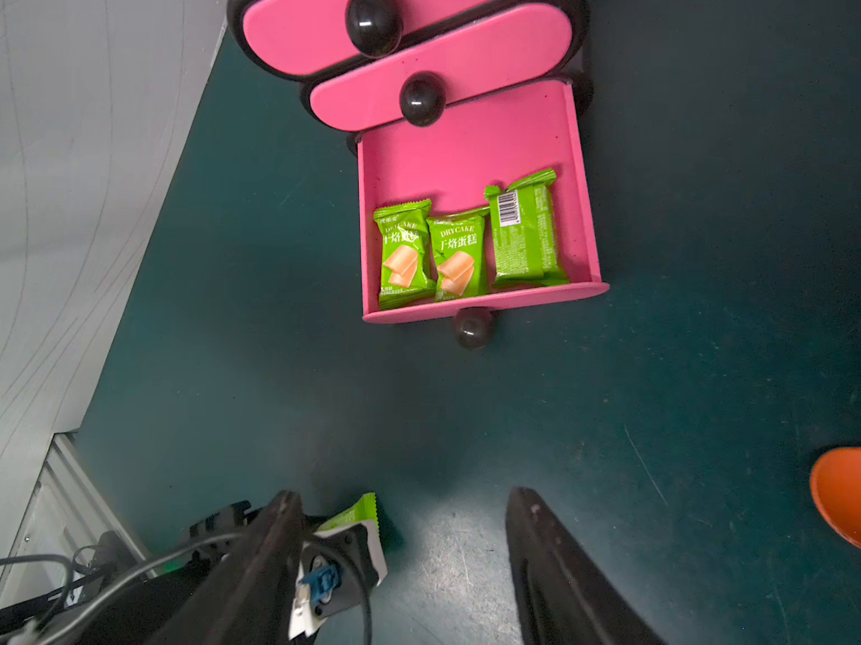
sideways + vertical offset from gripper axis to the open drawer at pixel (x=475, y=138)
Answer: right by 62 mm, up by 65 mm
Is the open drawer at pixel (x=475, y=138) still farther away than 100 mm along the line the tool tip is pointing?
Answer: yes
